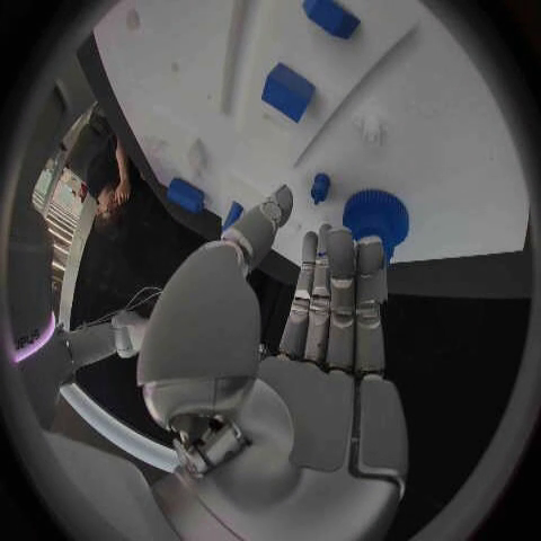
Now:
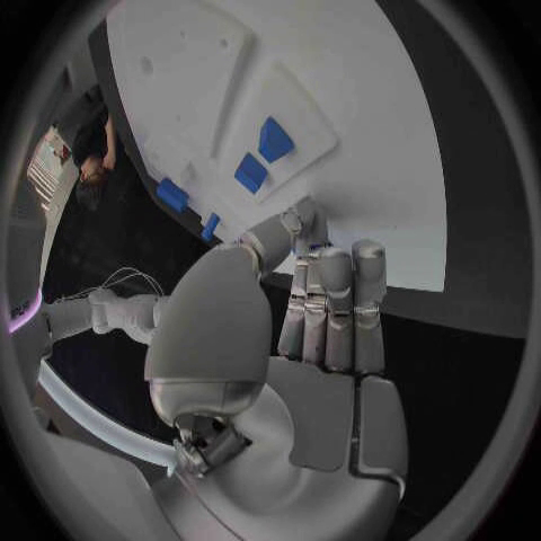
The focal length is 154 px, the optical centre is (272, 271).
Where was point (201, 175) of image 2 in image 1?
[213, 153]
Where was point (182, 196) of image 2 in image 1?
[195, 194]
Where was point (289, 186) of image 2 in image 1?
[343, 121]
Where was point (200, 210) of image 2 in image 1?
[218, 207]
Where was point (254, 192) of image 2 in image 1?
[297, 122]
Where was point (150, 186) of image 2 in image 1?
[162, 195]
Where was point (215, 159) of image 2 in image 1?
[230, 117]
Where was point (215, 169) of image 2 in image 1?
[231, 134]
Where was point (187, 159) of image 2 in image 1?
[194, 135]
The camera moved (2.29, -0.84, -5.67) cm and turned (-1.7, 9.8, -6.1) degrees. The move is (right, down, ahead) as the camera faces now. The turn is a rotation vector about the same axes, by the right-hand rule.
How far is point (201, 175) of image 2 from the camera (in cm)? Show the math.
In image 1: (213, 153)
Lens distortion: too large to triangulate
Depth ≈ 18.4 cm
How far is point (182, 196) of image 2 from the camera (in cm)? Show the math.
In image 1: (195, 194)
Lens distortion: too large to triangulate
Depth ≈ 25.8 cm
